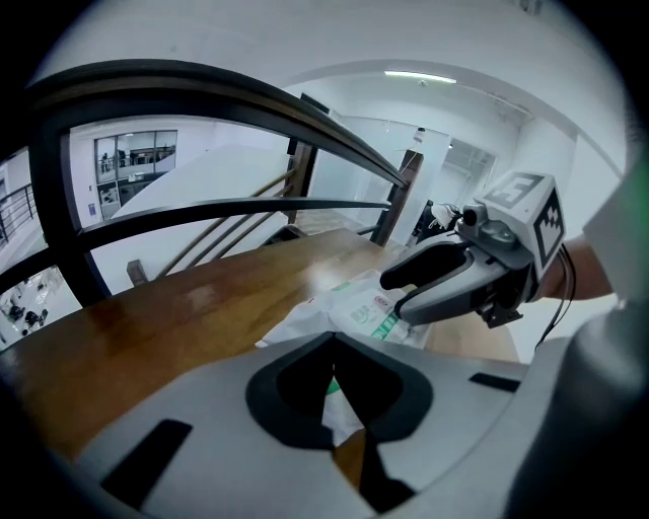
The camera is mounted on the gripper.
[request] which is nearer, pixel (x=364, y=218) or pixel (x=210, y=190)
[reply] Pixel (x=210, y=190).
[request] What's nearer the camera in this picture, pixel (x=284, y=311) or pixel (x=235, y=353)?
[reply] Pixel (x=235, y=353).
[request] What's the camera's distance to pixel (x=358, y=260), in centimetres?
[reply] 34 centimetres.
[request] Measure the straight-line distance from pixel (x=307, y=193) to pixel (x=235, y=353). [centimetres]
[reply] 402 centimetres.
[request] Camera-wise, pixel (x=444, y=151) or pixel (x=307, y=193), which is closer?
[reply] Pixel (x=444, y=151).
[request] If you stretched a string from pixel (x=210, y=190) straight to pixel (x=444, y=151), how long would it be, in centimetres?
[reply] 368 centimetres.
